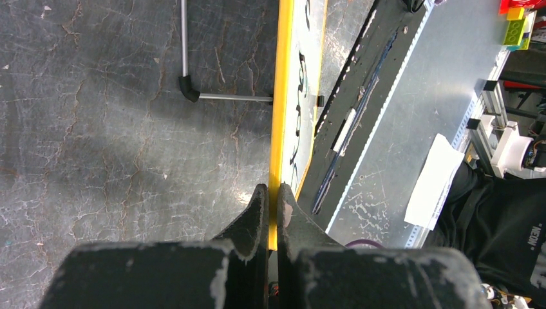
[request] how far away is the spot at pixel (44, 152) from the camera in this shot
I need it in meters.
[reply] about 0.205 m
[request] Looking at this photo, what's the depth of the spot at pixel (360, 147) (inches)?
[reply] about 17.7 in
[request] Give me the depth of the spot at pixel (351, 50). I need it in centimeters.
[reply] about 38.4 cm
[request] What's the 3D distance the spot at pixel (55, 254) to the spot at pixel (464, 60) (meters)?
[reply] about 0.772 m
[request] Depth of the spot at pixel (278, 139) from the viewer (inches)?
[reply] about 5.1 in
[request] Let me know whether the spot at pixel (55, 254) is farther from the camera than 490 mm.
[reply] no
